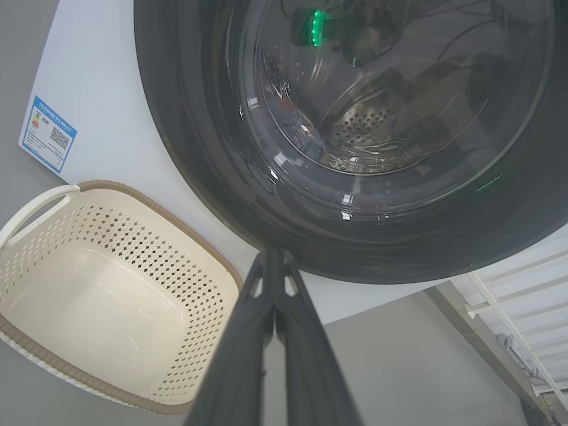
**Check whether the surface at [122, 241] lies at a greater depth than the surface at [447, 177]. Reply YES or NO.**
YES

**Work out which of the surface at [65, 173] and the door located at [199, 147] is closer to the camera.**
the door located at [199, 147]

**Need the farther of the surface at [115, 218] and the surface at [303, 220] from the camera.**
the surface at [115, 218]

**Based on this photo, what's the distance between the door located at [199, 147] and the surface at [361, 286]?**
0.312 m

